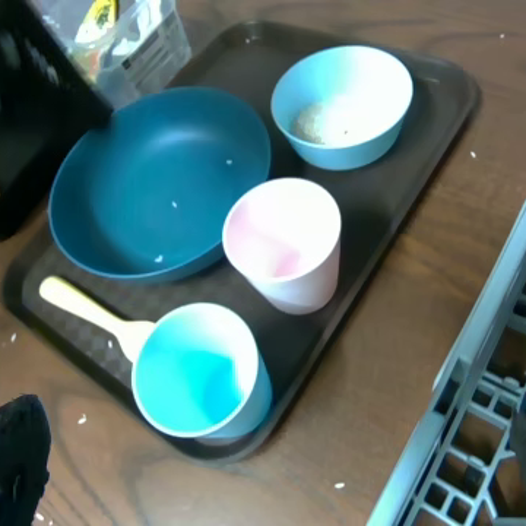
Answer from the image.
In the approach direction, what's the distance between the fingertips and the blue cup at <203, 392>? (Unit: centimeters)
19.4 centimeters

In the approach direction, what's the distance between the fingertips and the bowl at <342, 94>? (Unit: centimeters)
39.7 centimeters

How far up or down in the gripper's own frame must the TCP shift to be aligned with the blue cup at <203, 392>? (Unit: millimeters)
152 millimeters down

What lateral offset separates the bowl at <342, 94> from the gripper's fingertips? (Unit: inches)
2.5 inches right

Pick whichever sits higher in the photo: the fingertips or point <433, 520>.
the fingertips

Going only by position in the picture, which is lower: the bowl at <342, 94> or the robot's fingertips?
the robot's fingertips

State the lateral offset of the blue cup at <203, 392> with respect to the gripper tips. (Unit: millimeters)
49 millimeters left

